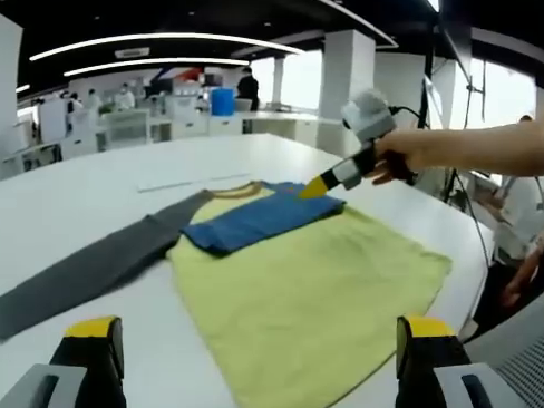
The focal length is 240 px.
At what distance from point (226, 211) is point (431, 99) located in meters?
0.869

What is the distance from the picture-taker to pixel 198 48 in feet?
17.634

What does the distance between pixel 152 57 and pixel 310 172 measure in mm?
6800

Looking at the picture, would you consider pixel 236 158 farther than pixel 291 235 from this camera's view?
Yes

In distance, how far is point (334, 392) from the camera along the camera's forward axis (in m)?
0.142

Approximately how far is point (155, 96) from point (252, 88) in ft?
8.132

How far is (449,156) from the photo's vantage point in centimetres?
24.5

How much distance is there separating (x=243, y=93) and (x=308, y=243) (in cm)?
483.5

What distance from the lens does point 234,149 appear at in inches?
34.03

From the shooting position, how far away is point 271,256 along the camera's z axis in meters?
0.304

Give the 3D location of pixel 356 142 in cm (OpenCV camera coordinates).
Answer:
(166.9, -123.6, 438.2)

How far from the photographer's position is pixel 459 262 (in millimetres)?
313

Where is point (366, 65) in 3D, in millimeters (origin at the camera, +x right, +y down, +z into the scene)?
(1926, -2820, 3921)

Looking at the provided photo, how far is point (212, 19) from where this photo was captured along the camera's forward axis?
3.599 meters

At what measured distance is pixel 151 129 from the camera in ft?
6.990

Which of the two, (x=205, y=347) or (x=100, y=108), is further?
(x=100, y=108)

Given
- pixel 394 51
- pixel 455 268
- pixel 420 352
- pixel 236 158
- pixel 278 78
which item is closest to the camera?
pixel 420 352

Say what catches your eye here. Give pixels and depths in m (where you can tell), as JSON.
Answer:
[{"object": "white counter", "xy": [37, 214]}, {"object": "garment", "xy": [304, 282], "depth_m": 0.265}, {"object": "blue sleeve", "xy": [265, 215], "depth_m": 0.396}, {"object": "grey sleeve", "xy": [87, 270], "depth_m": 0.227}]
